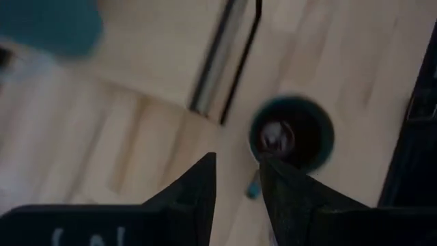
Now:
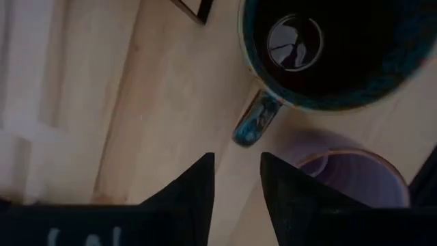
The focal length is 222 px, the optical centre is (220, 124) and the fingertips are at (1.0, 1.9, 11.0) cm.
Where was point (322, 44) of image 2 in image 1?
[294, 137]
